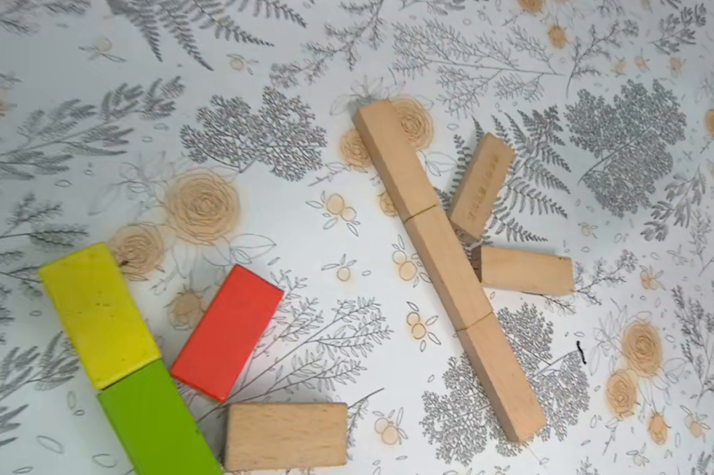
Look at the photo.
Operator: Longest side of the tan block @ [278, 437] — how long?
1: 0.142 metres
2: 0.091 metres
3: 0.037 metres
4: 0.058 metres
Robot: 4
